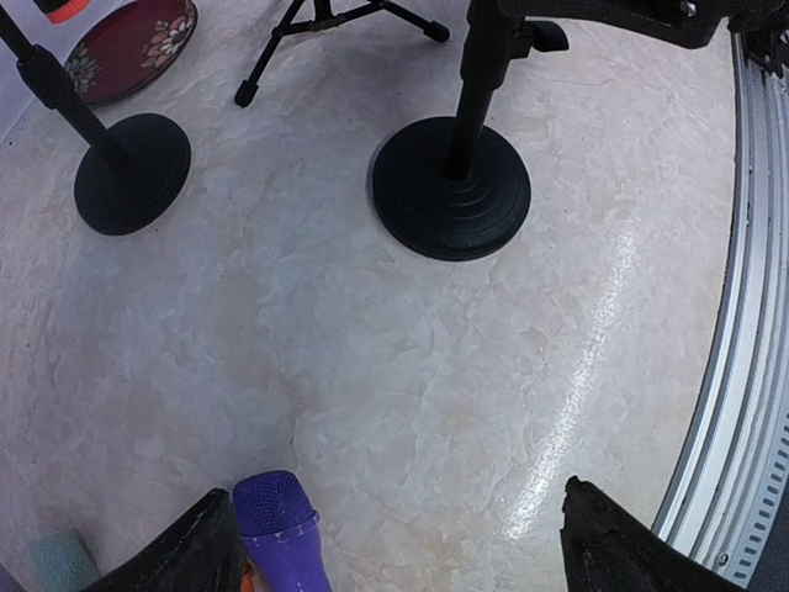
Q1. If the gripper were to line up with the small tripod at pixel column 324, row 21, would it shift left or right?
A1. left

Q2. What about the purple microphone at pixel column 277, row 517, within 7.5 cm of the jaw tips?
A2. no

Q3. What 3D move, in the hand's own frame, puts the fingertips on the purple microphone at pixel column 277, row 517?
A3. 6 cm left, 11 cm down and 7 cm forward

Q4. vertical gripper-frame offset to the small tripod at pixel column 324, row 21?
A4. 16 cm up

